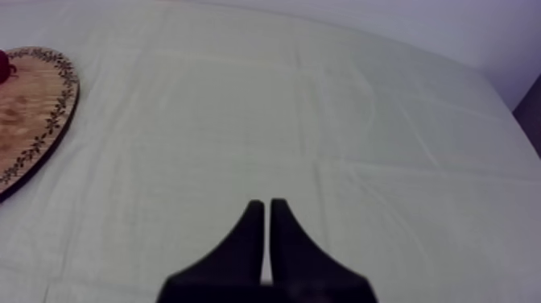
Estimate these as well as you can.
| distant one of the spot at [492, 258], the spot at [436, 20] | the spot at [436, 20] |
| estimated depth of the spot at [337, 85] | 18.6 inches |
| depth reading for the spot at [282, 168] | 13.5 inches |
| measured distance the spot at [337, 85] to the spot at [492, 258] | 13.2 inches |
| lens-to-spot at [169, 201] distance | 11.3 inches |
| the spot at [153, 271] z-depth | 9.3 inches |
